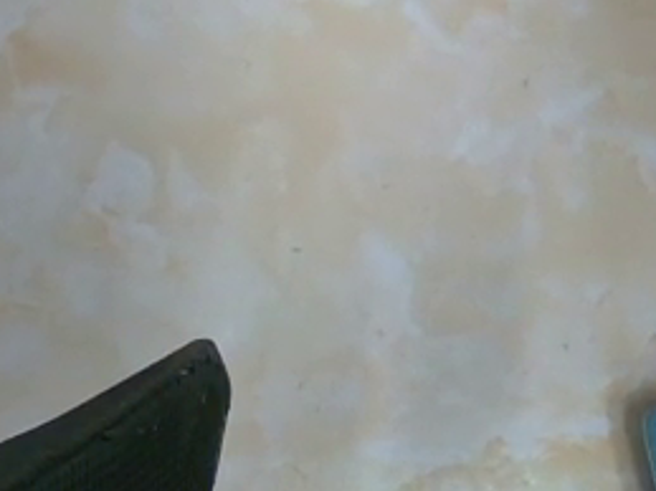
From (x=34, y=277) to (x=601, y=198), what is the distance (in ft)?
0.476

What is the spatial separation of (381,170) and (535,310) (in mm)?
55

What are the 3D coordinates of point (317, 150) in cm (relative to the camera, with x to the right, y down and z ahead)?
(-0.1, -2.4, 28.0)

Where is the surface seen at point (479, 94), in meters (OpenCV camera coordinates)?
(0.041, -0.041, 0.293)

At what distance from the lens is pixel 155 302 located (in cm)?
26.4

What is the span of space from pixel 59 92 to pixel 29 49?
1.2 cm

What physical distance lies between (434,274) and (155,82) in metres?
0.082

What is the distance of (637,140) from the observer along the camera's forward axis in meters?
0.304

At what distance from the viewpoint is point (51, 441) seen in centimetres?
11.1

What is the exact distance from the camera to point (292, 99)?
280 millimetres

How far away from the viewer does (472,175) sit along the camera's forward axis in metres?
0.289

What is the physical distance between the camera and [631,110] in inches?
11.99

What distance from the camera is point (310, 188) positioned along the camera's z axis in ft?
0.910

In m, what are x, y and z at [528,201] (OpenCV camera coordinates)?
(0.054, -0.012, 0.292)

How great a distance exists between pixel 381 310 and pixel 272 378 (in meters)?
0.031

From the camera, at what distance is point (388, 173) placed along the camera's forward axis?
0.929 feet

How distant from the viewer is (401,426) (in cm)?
27.4
